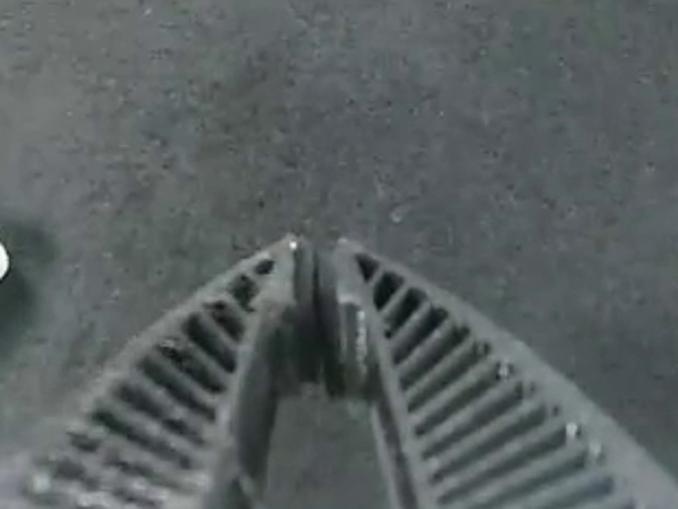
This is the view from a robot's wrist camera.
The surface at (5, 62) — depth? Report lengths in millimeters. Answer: 248 mm.
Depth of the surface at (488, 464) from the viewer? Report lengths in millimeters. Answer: 97 mm.
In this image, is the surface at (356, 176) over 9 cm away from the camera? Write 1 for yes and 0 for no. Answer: 1
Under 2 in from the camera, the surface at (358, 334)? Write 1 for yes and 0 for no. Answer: 0
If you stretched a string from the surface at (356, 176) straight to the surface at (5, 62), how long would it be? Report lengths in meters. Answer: 0.093 m.
